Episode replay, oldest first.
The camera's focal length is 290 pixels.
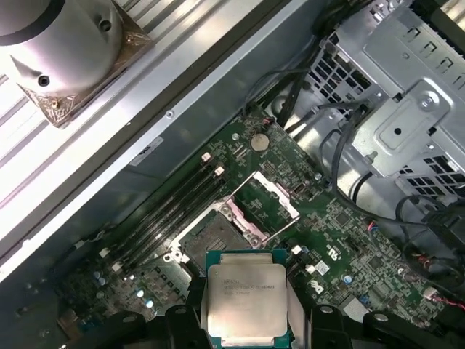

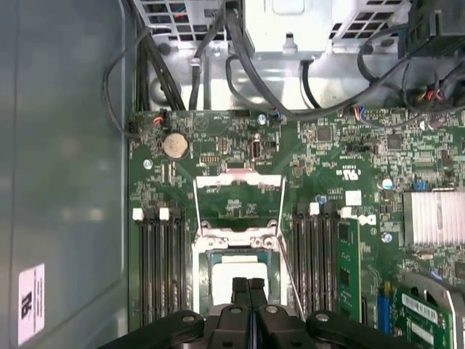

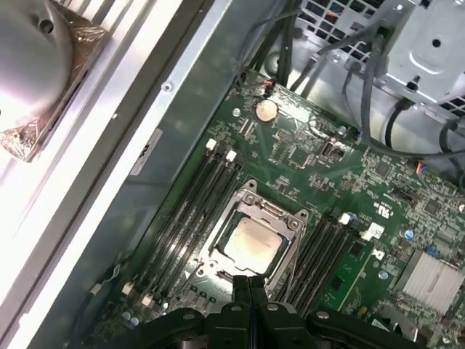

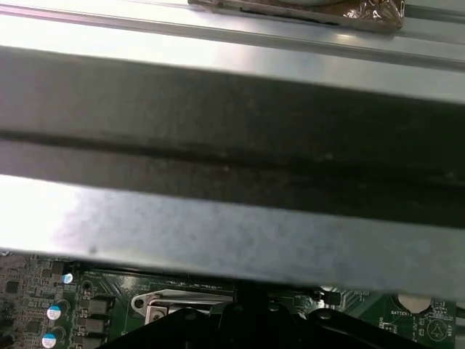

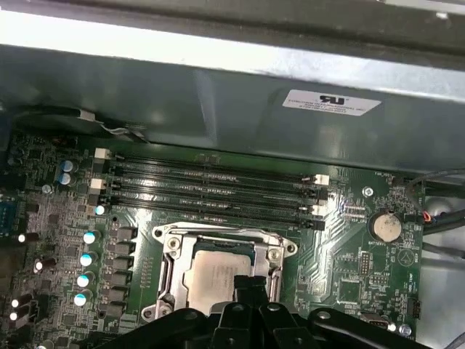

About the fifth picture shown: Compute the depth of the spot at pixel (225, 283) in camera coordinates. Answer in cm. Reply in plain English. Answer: Roughly 19.4cm from the viewpoint.
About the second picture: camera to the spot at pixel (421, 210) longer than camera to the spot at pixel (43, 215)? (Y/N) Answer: Y
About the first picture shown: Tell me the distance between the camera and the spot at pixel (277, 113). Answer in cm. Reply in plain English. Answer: Looks like 34.0cm.
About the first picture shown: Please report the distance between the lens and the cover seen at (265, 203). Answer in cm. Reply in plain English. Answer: It's about 31.7cm away.
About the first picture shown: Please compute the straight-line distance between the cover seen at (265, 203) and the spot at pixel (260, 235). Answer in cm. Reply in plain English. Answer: It comes to 3.5cm.
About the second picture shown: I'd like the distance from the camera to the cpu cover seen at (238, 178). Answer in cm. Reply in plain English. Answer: Estimated at 23.5cm.
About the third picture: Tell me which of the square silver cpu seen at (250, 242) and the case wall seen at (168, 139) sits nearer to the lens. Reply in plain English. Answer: That would be the case wall.
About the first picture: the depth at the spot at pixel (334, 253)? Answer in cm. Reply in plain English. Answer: Roughly 31.1cm from the viewpoint.
